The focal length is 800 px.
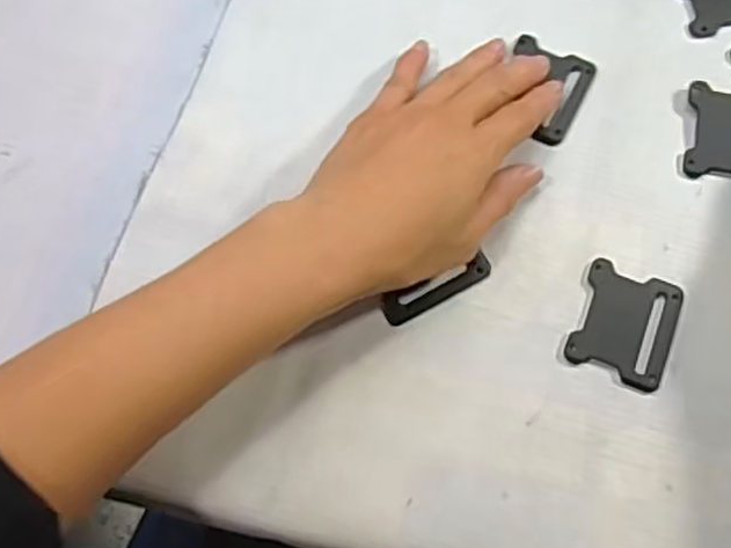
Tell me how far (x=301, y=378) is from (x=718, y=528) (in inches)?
7.43

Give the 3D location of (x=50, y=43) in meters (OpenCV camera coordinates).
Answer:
(-0.164, -0.121, 0.418)

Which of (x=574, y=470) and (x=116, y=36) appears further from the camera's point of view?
(x=116, y=36)

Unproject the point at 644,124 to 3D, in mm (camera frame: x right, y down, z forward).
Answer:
(142, -76, 393)

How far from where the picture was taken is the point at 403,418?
35.6 cm

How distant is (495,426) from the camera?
353 mm

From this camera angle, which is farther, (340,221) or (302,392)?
(302,392)

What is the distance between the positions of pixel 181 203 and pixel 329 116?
8.3 centimetres

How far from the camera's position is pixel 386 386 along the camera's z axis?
0.361 meters

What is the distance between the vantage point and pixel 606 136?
0.391 metres

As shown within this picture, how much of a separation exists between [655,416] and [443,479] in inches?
3.82

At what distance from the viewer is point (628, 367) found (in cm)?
35.7

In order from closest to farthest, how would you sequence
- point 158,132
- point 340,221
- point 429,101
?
point 340,221
point 429,101
point 158,132

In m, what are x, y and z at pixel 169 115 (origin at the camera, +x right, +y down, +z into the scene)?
(-0.097, -0.080, 0.400)

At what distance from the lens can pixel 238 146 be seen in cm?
39.3

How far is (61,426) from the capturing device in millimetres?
286

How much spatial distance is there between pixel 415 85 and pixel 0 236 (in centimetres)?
20.7

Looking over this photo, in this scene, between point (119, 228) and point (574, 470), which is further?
point (119, 228)

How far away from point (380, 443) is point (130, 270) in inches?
5.48

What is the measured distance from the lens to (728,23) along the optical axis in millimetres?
404

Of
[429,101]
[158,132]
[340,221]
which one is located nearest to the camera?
[340,221]

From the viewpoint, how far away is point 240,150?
39.2 cm

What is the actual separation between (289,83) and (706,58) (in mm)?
217
